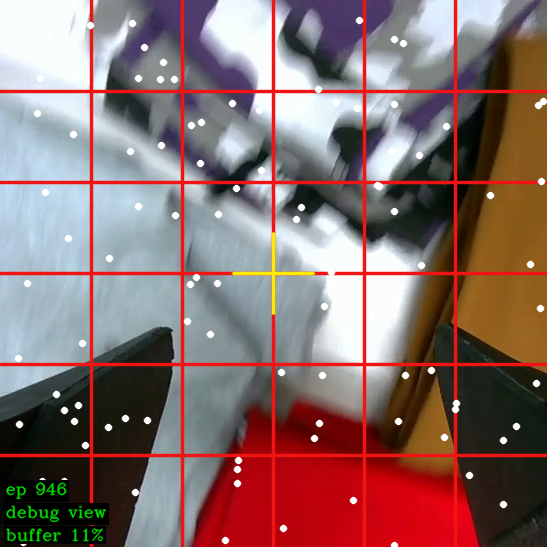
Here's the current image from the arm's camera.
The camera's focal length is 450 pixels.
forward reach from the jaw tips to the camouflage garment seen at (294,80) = 15.4 centimetres.
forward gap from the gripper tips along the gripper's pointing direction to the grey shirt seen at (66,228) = 10.5 centimetres.
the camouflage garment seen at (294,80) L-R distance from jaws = Left 0.7 centimetres.
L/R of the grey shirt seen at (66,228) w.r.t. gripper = Left.
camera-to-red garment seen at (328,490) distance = 25.7 centimetres.
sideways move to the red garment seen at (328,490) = Right 1.1 centimetres.
